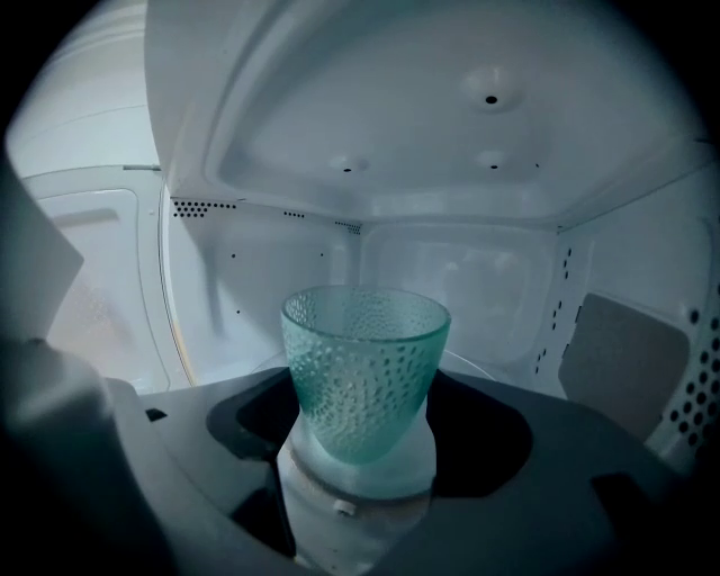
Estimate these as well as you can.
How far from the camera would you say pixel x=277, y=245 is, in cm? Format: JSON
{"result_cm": 18.9}
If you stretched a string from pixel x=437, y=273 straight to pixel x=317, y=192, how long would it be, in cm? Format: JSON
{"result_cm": 18.7}
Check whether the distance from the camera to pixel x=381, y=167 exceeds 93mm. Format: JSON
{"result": true}
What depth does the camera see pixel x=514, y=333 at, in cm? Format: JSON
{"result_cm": 16.0}
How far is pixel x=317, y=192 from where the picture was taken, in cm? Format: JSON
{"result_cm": 16.7}
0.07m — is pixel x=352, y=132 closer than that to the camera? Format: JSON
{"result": false}
